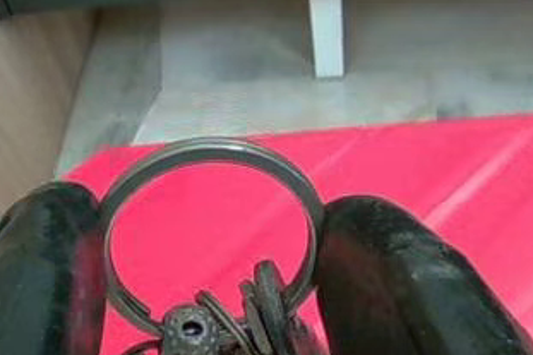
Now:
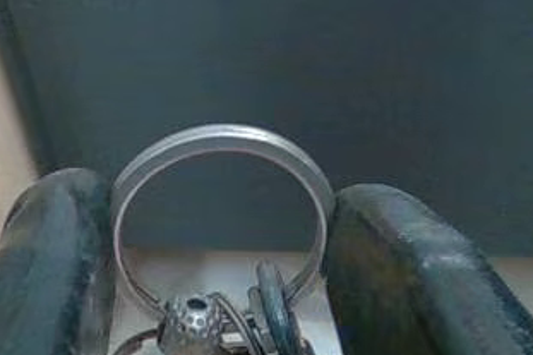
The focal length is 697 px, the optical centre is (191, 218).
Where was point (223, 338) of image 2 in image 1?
moved
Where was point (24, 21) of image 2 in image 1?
out of view
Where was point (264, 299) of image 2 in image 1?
on the gripper
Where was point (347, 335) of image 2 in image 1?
on the gripper
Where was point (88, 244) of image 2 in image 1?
on the gripper
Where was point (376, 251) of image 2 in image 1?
on the gripper
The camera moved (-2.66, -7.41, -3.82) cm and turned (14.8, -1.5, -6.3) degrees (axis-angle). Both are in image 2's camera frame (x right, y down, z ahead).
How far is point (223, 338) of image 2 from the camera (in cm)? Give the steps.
In image 1: it moved, so can't triangulate
Estimated depth ≈ 10.3 cm
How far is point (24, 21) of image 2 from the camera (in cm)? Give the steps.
In image 1: out of view, so can't triangulate
Estimated depth ≈ 68.4 cm
